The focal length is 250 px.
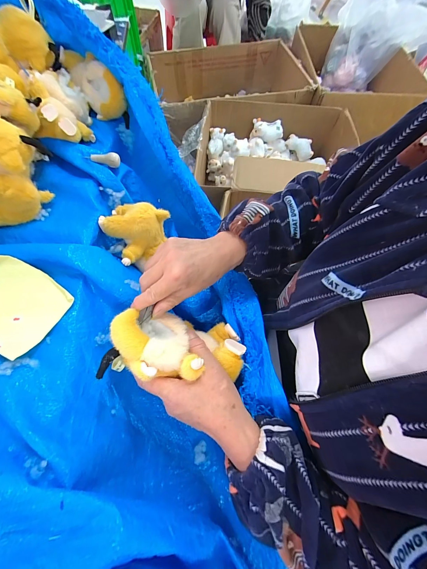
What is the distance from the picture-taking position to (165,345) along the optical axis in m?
0.27

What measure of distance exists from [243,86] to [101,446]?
1718 mm

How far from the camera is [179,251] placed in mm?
287

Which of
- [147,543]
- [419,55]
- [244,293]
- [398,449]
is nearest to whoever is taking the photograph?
[398,449]

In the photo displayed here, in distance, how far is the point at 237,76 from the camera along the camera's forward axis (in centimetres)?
129.5

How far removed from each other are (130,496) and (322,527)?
0.622 ft

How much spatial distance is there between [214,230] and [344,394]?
362 mm

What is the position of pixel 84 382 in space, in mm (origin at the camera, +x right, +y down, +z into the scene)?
(-149, 111, 286)

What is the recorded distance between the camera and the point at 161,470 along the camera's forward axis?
1.006ft

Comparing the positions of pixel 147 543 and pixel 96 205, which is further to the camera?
pixel 96 205

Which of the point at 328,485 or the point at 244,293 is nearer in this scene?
the point at 328,485

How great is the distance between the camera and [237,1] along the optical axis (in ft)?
3.82

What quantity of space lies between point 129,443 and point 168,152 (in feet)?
1.47

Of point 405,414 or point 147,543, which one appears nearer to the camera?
point 405,414

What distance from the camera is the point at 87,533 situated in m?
0.20

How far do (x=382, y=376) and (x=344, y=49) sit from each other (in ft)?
5.93

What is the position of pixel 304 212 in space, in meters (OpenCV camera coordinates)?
(0.128, -0.103, 0.347)

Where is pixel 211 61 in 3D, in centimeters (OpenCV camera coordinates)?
(-1.4, -113.4, 120.0)

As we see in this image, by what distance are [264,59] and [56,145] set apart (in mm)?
1378

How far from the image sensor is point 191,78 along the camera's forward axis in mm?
1230

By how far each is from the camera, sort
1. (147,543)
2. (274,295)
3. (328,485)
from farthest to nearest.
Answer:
1. (274,295)
2. (328,485)
3. (147,543)

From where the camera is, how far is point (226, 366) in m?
0.28

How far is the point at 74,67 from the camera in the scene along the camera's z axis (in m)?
0.44
